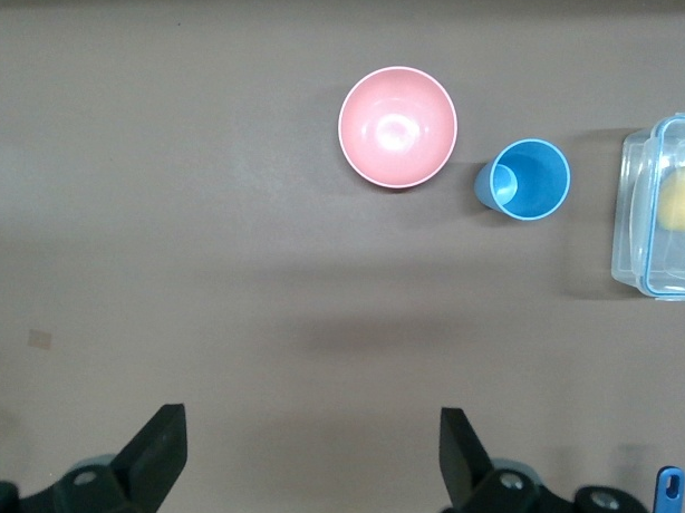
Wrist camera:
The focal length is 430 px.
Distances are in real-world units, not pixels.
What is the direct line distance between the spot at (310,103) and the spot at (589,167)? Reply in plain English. Taking depth into account, the spot at (310,103) and the spot at (589,167) are 36.4 centimeters apart.
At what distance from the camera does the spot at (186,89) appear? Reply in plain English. As far as I can tell, the spot at (186,89) is 54.2 centimeters from the camera.
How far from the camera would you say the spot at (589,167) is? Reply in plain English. The estimated depth of the spot at (589,167) from the camera is 54.5 centimeters.
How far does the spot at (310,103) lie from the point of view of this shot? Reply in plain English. The camera's distance to the spot at (310,103) comes out to 54.2 centimeters.
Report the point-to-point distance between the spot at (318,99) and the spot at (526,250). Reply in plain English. distance from the spot at (318,99) to the spot at (526,250) is roughly 32.9 centimeters
